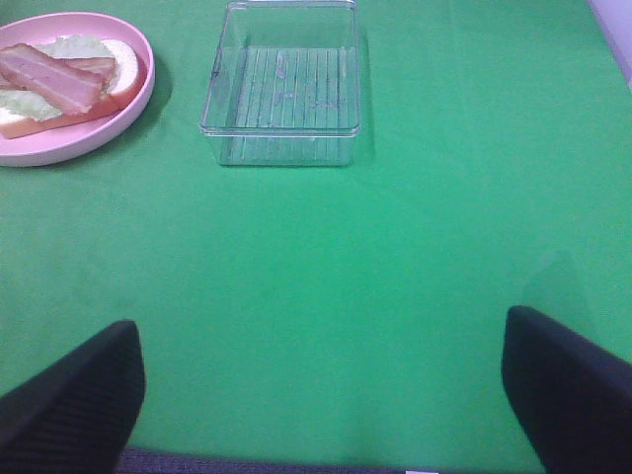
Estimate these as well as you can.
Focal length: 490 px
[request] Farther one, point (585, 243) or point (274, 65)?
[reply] point (274, 65)
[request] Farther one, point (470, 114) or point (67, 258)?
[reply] point (470, 114)
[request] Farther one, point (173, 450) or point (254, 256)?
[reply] point (254, 256)
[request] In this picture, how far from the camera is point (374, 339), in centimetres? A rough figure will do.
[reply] 35 cm
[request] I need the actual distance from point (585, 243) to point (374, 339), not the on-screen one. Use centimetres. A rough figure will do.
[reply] 19 cm
